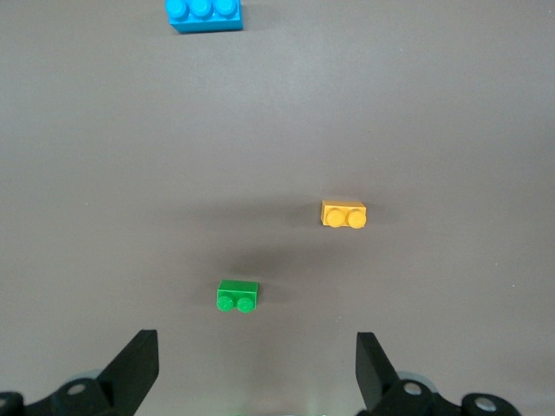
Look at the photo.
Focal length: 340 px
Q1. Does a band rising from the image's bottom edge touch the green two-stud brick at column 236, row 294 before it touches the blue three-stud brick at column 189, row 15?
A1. yes

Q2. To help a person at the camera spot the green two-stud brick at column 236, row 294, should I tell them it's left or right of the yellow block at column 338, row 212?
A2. left

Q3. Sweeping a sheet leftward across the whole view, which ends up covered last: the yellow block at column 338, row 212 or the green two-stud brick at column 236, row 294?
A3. the green two-stud brick

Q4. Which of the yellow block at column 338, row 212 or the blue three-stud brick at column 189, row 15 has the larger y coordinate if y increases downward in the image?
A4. the yellow block

